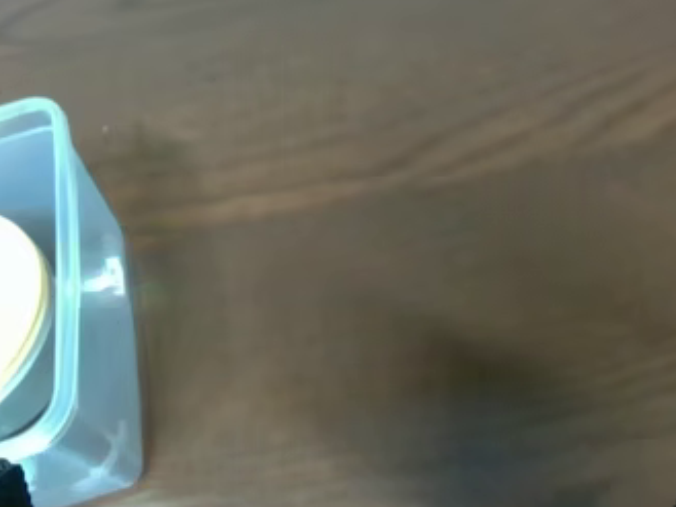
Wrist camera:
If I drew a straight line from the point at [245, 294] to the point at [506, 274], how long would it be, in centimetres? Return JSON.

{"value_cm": 14.1}

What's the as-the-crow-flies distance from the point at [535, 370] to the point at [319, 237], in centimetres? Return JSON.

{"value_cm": 13.9}

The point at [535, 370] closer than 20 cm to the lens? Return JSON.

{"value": false}

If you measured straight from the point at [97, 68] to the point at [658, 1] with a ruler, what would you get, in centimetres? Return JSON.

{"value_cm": 39.2}

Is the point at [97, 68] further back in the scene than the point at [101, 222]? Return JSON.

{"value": true}

